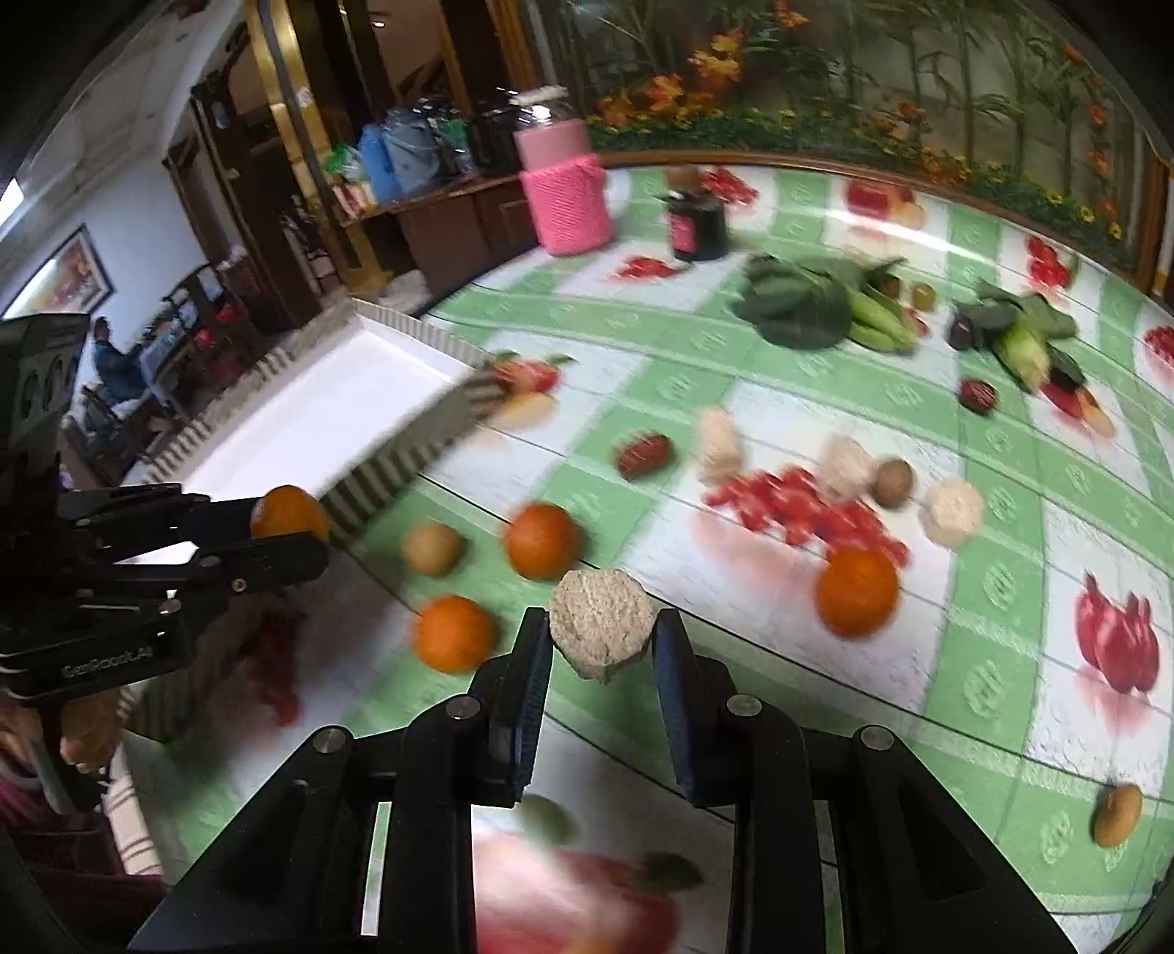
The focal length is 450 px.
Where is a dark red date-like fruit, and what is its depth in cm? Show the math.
Pixel: (644, 456)
Opposite edges: (617, 470), (673, 442)
Size in the image = √((673 - 617)² + (470 - 442)²) = 63 px
Physical size ≈ 2.9 cm
Depth = focal length × physical size / size in the image = 450 × 2.9 / 63 = 20.7 cm
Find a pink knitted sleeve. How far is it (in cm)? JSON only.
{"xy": [563, 194], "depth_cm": 36.3}
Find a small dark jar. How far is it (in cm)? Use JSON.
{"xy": [694, 221], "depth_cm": 33.3}
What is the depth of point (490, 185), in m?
1.120
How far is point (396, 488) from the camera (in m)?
0.233
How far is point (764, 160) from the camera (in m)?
0.834
